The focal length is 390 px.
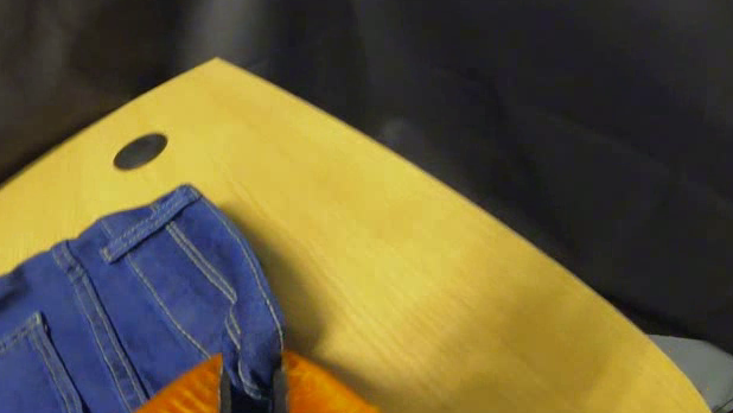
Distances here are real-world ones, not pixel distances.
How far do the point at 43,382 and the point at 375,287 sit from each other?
18.3 centimetres

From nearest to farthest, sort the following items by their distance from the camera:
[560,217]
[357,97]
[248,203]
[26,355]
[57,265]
1. [26,355]
2. [57,265]
3. [248,203]
4. [560,217]
5. [357,97]

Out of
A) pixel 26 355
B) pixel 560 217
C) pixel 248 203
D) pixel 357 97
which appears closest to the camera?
pixel 26 355

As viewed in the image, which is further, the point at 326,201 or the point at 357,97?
the point at 357,97

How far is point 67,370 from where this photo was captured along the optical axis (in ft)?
0.410

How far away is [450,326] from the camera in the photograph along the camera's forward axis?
0.175 meters

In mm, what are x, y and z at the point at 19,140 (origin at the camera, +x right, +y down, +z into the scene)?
(-393, -90, 296)

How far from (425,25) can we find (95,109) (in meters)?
0.481

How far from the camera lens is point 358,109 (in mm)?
685

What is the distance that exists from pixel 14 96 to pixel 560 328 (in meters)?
0.532

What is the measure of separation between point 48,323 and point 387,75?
611mm

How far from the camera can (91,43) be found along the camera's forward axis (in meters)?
0.312

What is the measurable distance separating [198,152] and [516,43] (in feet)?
1.427

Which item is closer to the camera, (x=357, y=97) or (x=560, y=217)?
(x=560, y=217)

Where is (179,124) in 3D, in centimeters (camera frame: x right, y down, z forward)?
(-18.5, -9.7, 34.1)

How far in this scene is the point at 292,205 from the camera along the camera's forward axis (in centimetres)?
24.0

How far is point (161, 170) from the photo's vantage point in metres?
0.283

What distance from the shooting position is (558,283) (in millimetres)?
188

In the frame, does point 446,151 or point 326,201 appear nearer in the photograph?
point 326,201

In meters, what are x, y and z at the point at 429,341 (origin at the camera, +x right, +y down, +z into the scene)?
(0.034, 0.071, 0.170)

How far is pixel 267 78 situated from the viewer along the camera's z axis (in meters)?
0.545

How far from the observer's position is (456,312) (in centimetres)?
18.0

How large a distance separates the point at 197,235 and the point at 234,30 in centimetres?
41.7
